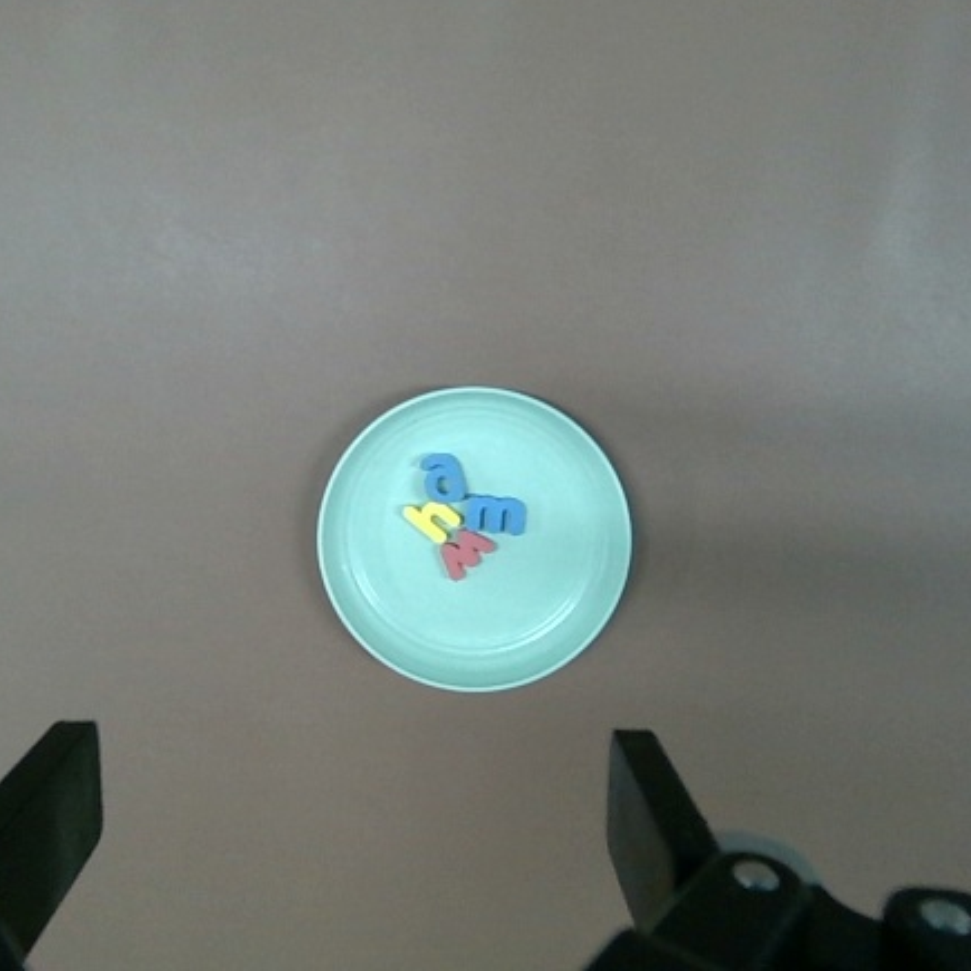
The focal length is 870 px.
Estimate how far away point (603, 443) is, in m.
0.57
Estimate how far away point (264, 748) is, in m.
0.61
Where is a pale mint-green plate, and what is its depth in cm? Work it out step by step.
Pixel: (489, 630)
Opposite edges: (318, 540), (630, 540)
Size in pixels = 630 - 318 = 312 px
Actual size ≈ 20.1 cm
Depth = focal length · actual size / size in pixels = 870 · 20.1 / 312 = 56.0 cm
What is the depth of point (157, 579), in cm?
59.8
